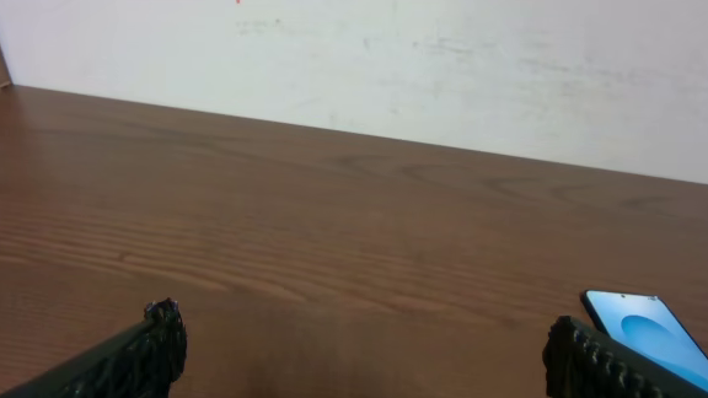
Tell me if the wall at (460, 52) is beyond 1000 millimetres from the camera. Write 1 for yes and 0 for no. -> 0
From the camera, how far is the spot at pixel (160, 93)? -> about 61.3 centimetres
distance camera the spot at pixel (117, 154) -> about 48.5 centimetres
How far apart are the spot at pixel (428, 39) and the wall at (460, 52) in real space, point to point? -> about 4.7 centimetres
